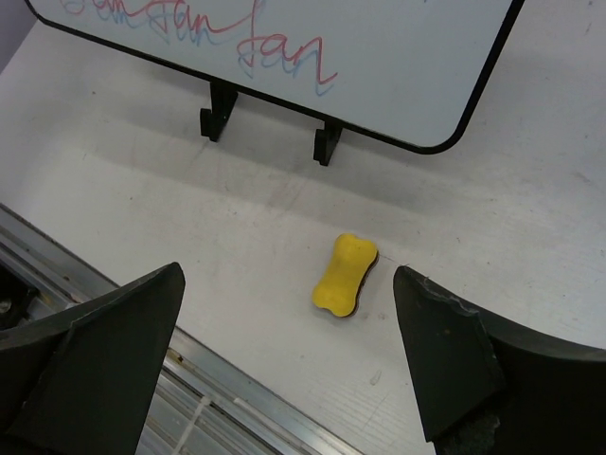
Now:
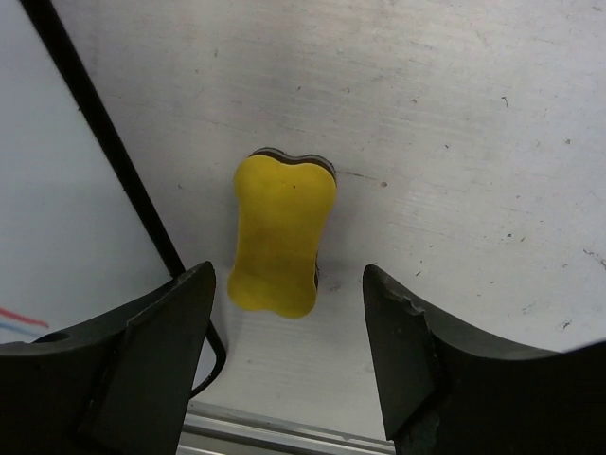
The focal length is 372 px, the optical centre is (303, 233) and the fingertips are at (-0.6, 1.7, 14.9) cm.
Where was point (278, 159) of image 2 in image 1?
[355, 236]
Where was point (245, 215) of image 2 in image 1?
[334, 256]
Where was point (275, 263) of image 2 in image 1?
[339, 281]
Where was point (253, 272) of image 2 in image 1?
[327, 285]
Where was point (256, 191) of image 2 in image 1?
[342, 246]
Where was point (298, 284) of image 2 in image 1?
[348, 296]
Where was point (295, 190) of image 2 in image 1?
[359, 249]
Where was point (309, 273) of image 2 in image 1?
[354, 292]
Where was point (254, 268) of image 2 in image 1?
[328, 283]
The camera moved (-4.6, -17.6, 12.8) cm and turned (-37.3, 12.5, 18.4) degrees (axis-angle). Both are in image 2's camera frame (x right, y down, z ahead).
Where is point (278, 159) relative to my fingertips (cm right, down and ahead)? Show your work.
Match in image 1: (355, 236)
Lens distortion: small
With the camera's turn undone = (355, 236) rotated by (37.3, -12.5, -18.4) degrees = (225, -49)
Shift in y = -49 - 159 = -208 px
Pixels from centre = -49 - 233 = -282 px
Depth = (focal length * move down - pixels from centre * move ahead) / shift = (372 * (-17.6) - (-282) * 12.8) / (-208) = (-6547.2 - (-3609.6)) / (-208) = -2937.6 / (-208) = 14.1 cm
Right of the camera = (x - centre x) * depth / focal length = (278 - 303) * 14.1 / 372 = -0.9 cm
Down from the camera = (y - centre y) * depth / focal length = (159 - 233) * 14.1 / 372 = -2.8 cm
Offset = (right, down, depth) - fingertips = (-0.9, -2.8, 14.1) - (-0.6, 1.7, 14.9) = (-0.3, -4.5, -0.8) cm
Between the fingers? no
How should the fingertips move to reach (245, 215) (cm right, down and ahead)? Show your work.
Match in image 1: (334, 256)
Lens distortion: small
With the camera's turn undone = (334, 256) rotated by (37.3, -12.5, -18.4) degrees = (210, -12)
Shift in y = -12 - 215 = -227 px
Pixels from centre = -12 - 233 = -245 px
Depth = (focal length * move down - pixels from centre * move ahead) / shift = (372 * (-17.6) - (-245) * 12.8) / (-227) = (-6547.2 - (-3136)) / (-227) = -3411.2 / (-227) = 15.0 cm
Right of the camera = (x - centre x) * depth / focal length = (245 - 303) * 15.0 / 372 = -2.3 cm
Down from the camera = (y - centre y) * depth / focal length = (215 - 233) * 15.0 / 372 = -0.7 cm
Offset = (right, down, depth) - fingertips = (-2.3, -0.7, 15.0) - (-0.6, 1.7, 14.9) = (-1.7, -2.4, 0.1) cm
Between the fingers? no
